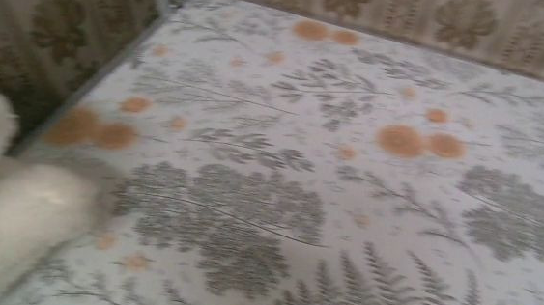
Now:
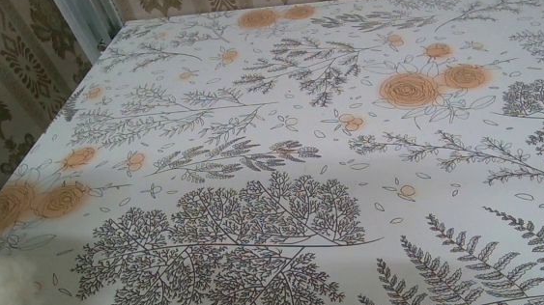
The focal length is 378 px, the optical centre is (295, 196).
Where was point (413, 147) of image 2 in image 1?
[381, 188]
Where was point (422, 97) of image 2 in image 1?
[406, 151]
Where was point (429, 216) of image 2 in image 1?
[368, 243]
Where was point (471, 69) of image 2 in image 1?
[452, 142]
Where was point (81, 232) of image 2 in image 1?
[123, 166]
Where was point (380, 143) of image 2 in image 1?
[359, 177]
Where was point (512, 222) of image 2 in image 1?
[421, 267]
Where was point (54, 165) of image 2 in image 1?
[115, 105]
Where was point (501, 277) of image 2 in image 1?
[395, 300]
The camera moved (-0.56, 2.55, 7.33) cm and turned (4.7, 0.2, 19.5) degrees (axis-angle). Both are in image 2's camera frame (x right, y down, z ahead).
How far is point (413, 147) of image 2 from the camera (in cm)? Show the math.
Match in image 1: (381, 188)
Lens distortion: small
Without the rotation = (381, 188) rotated by (-4.7, -0.2, -19.5) degrees = (377, 190)
Disparity in y = 190 - 147 = 43 px
Pixels from centre = 190 - 196 = -6 px
Depth = (focal length * move down - pixels from centre * move ahead) / disparity = (378 * 2.55 - (-6) * 7.33) / 43 = (963.9 - (-43.98)) / 43 = 1007.88 / 43 = 23.4 cm
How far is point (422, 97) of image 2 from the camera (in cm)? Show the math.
Match in image 1: (406, 151)
Lens distortion: small
Without the rotation = (406, 151) rotated by (-4.7, -0.2, -19.5) degrees = (388, 148)
Disparity in y = 148 - 97 = 51 px
Pixels from centre = 148 - 196 = -48 px
Depth = (focal length * move down - pixels from centre * move ahead) / disparity = (378 * 2.55 - (-48) * 7.33) / 51 = (963.9 - (-351.84)) / 51 = 1315.74 / 51 = 25.8 cm
